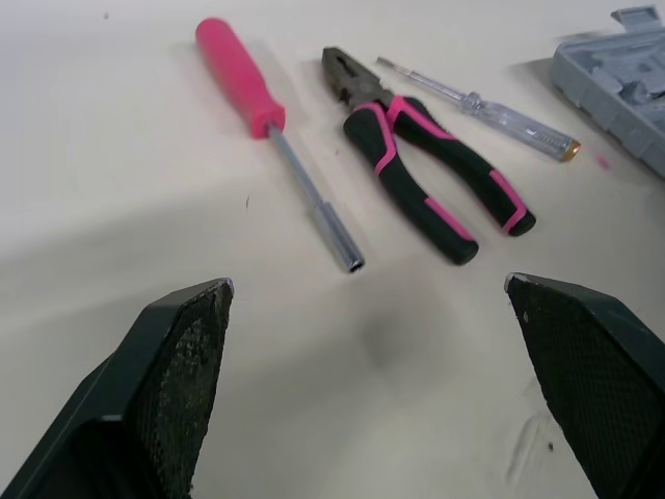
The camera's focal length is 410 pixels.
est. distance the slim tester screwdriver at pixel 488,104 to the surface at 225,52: 0.15 meters
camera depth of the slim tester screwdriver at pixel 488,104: 0.24 meters
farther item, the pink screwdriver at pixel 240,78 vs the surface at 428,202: the pink screwdriver at pixel 240,78
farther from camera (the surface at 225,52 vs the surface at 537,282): the surface at 225,52
